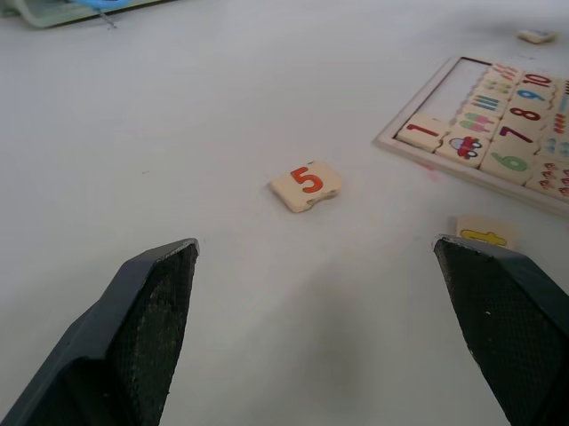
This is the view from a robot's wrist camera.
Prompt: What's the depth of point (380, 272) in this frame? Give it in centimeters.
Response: 16.6 centimeters

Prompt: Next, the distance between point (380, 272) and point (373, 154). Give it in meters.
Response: 0.097 meters

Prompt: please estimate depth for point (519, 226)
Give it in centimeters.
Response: 19.1 centimeters

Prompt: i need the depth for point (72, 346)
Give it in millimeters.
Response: 56 millimeters

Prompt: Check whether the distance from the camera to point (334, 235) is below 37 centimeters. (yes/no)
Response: yes

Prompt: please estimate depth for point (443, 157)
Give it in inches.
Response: 9.1 inches

